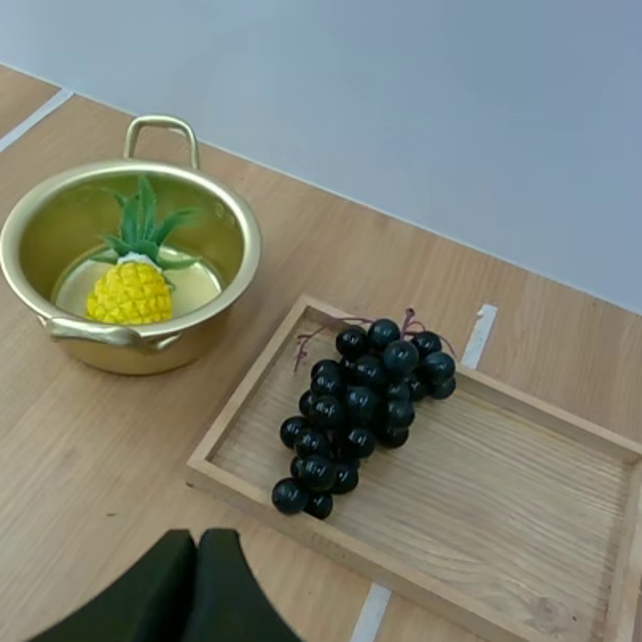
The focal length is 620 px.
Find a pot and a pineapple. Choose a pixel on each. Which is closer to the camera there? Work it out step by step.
Pot: pixel (59, 222), depth ~ 43.7 cm
Pineapple: pixel (133, 290), depth ~ 39.6 cm
Comparison: 39.6 < 43.7
Closer to the camera: pineapple
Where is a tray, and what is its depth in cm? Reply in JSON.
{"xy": [505, 521], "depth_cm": 38.0}
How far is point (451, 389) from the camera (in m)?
0.403
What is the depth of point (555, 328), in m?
0.486
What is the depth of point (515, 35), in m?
0.398
